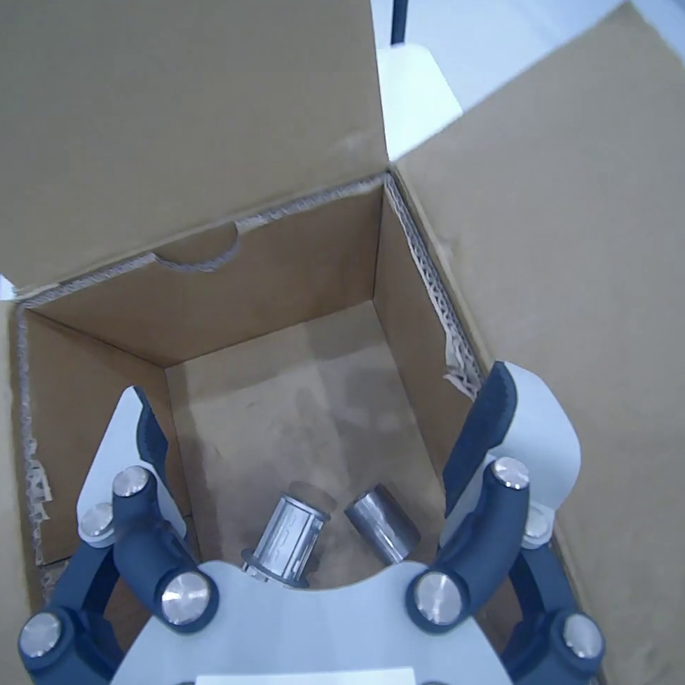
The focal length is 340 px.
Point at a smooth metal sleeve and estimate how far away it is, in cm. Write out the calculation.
Pixel: (380, 525)
Edges: (365, 540), (404, 511)
Apparent size = √((404 - 365)² + (540 - 511)²) = 49 px
Actual size ≈ 3.5 cm
Depth = focal length × actual size / apparent size = 340 × 3.5 / 49 = 24.3 cm
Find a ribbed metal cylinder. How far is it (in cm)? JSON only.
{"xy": [292, 537], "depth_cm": 23.8}
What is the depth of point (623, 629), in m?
0.117
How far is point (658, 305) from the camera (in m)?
0.119
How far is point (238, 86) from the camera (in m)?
0.142
